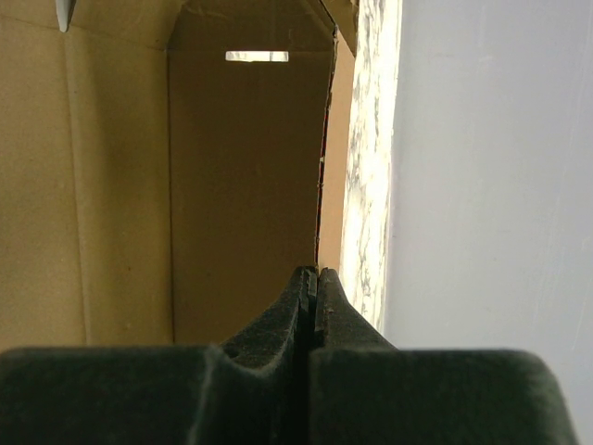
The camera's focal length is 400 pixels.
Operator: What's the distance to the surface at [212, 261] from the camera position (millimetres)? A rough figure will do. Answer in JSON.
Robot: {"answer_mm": 202}
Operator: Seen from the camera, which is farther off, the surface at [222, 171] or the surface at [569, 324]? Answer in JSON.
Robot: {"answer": "surface at [569, 324]"}
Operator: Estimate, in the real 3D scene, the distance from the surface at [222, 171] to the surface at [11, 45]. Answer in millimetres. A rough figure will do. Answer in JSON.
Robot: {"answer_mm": 85}
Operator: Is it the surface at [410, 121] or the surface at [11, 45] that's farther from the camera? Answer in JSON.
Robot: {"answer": "surface at [410, 121]"}
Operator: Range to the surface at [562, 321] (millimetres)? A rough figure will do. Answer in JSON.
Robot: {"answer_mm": 569}
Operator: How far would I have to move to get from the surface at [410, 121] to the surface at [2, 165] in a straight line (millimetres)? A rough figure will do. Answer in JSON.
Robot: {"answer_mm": 543}
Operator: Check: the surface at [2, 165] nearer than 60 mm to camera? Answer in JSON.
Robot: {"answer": false}
